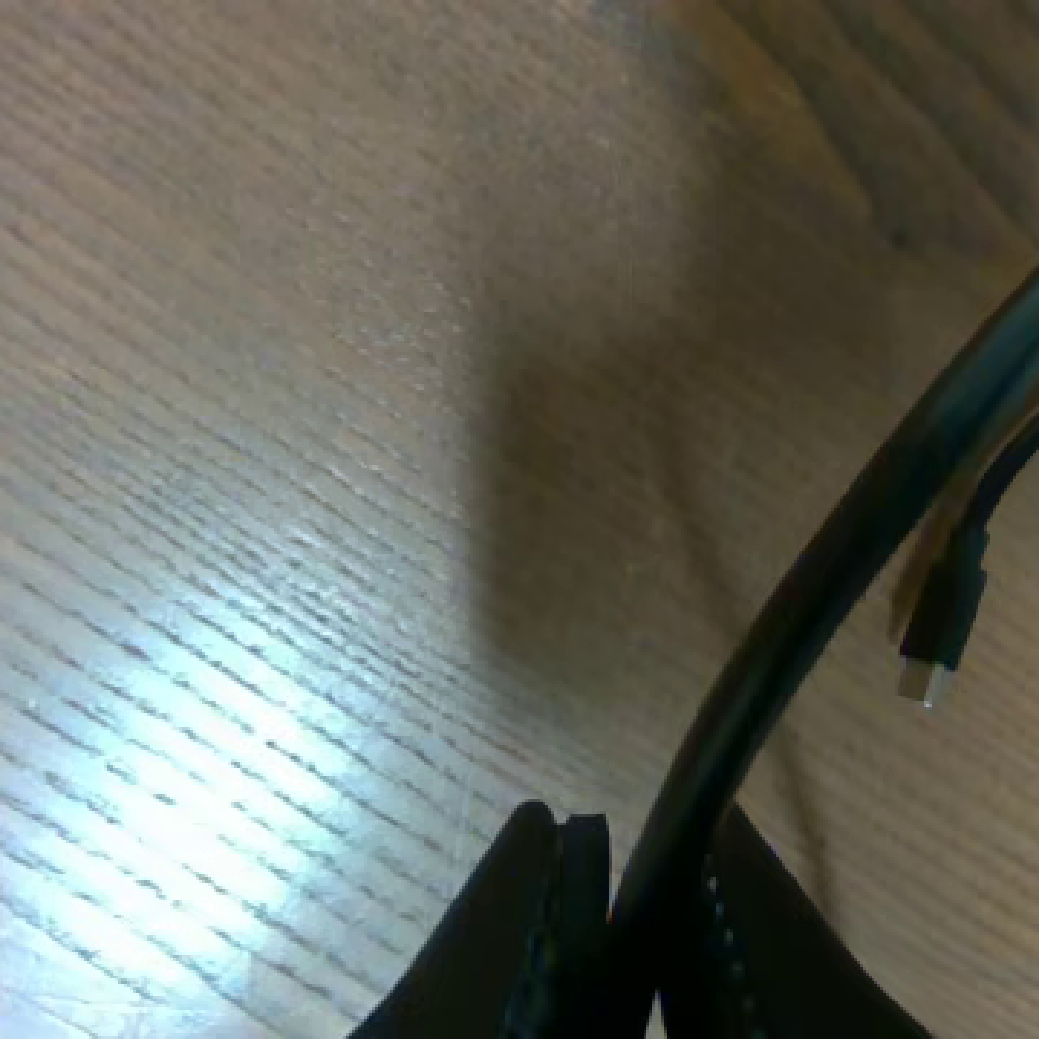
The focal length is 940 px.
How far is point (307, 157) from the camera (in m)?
0.150
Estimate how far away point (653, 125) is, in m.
0.157
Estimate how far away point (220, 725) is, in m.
0.157
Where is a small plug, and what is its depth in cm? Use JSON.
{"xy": [939, 630], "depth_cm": 17.1}
